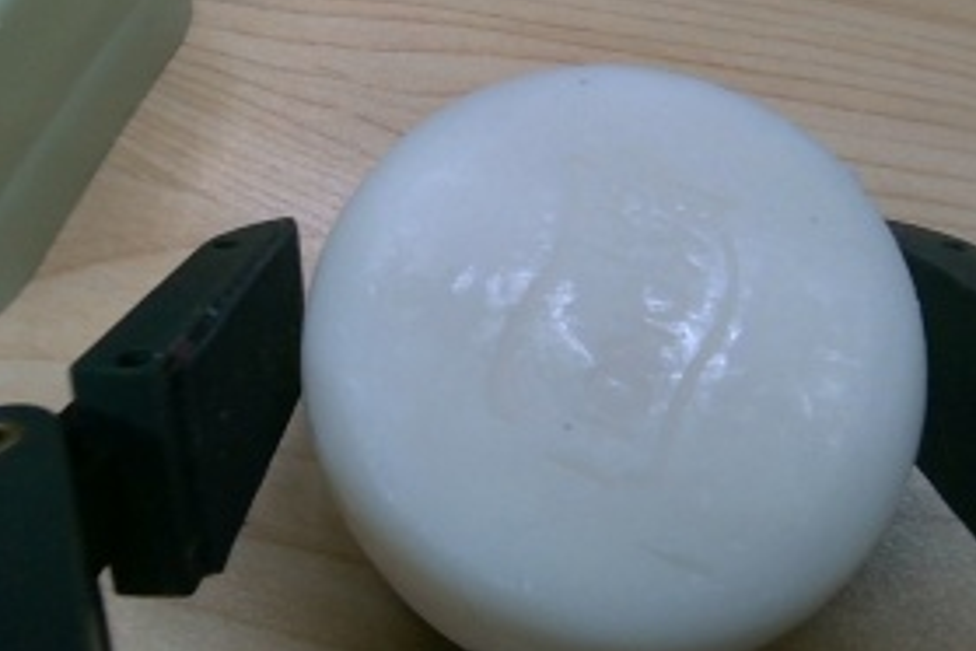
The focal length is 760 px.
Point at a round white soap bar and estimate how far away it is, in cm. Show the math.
Location: (613, 358)
Opposite edges: (306, 362), (921, 362)
Apparent size = 921 - 306 = 615 px
Physical size ~ 5.6 cm
Depth = focal length * physical size / apparent size = 760 * 5.6 / 615 = 6.9 cm
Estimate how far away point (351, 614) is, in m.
0.095
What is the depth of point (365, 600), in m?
0.096
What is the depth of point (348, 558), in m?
0.098
